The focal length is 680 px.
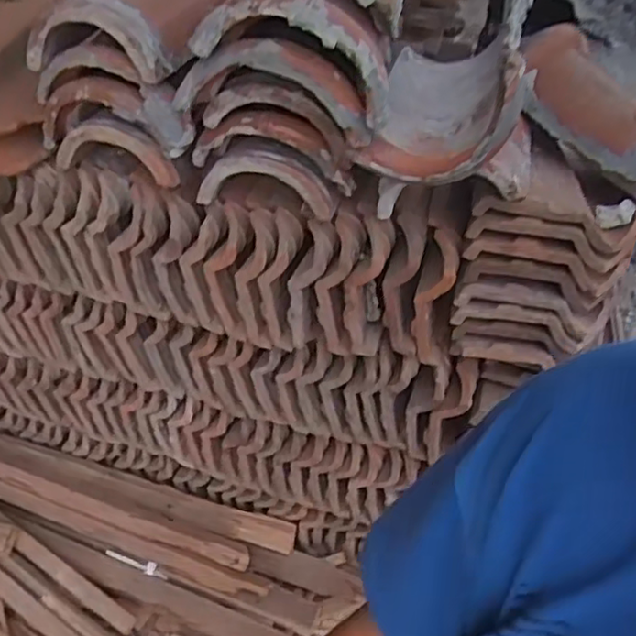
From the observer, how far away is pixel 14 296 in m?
1.19

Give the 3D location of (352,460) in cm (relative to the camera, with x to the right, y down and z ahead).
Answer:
(6.3, 26.1, 123.6)

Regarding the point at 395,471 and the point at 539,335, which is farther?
the point at 395,471

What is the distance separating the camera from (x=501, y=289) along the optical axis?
95.3cm

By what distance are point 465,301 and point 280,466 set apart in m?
0.53

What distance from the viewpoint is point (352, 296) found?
38.35 inches

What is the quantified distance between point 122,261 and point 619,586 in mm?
909

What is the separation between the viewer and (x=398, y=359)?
1.06 metres

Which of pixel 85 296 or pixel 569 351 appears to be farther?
pixel 85 296

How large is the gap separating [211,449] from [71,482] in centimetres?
37.0

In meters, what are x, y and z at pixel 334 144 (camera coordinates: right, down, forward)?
(0.021, -0.213, 0.829)

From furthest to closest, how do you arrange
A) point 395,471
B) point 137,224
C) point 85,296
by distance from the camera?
point 395,471 > point 85,296 > point 137,224

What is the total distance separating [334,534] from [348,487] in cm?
25.2

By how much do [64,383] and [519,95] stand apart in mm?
1037

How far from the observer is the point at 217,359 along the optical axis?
3.814ft

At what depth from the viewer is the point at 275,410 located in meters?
1.22

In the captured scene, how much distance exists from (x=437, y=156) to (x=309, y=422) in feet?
1.91

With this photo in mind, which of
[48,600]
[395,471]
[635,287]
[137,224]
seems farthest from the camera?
[635,287]

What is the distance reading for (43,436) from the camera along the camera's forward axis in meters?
1.58

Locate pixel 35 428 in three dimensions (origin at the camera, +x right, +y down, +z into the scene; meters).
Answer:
(-0.660, 0.258, 1.577)

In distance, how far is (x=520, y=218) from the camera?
0.89 meters

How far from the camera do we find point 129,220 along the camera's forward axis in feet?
3.29

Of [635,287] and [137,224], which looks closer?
[137,224]
